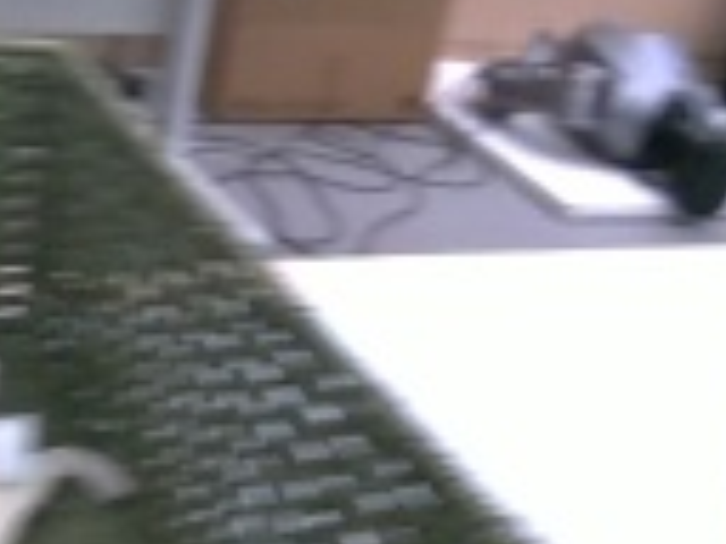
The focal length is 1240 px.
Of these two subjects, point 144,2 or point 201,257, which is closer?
point 201,257

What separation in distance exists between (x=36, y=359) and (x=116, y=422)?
73mm

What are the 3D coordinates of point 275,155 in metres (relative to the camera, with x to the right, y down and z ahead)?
(-0.186, -0.234, 2.539)

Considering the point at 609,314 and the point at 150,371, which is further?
the point at 609,314

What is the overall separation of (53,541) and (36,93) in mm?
161

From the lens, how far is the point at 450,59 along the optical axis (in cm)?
321.7

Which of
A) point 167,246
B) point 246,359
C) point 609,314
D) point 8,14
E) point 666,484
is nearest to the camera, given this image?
point 246,359

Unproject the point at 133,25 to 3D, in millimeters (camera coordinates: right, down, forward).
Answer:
(-394, -417, 2096)

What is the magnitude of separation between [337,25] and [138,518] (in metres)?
2.360

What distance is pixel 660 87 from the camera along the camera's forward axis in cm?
276.4

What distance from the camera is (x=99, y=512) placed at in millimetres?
381

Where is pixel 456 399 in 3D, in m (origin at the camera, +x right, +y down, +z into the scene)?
(0.037, 0.053, 0.518)

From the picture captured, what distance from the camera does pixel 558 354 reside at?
0.573 metres

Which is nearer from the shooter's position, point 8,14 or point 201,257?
point 201,257

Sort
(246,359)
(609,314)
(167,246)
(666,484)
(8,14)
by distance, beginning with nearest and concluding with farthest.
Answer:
1. (246,359)
2. (167,246)
3. (666,484)
4. (609,314)
5. (8,14)

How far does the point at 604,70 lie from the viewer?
9.107 feet

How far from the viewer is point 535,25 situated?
329.6cm

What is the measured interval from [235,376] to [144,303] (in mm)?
62

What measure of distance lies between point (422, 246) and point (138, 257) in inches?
76.17

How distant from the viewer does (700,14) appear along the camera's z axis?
3560mm

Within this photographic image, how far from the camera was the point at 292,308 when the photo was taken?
290 millimetres

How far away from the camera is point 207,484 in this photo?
332mm

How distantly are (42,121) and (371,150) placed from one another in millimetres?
2256
